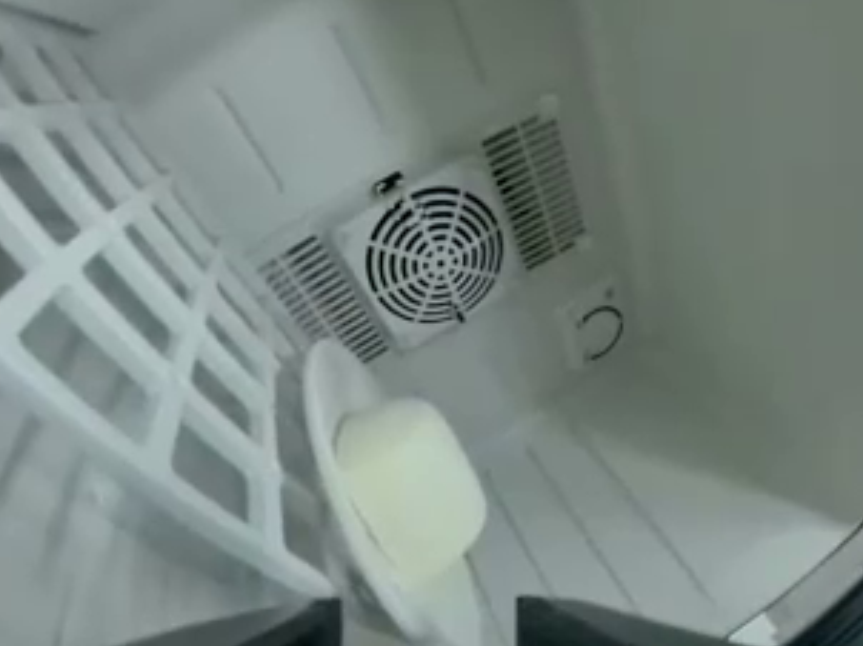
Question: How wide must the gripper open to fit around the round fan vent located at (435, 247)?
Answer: About 0.078 m.

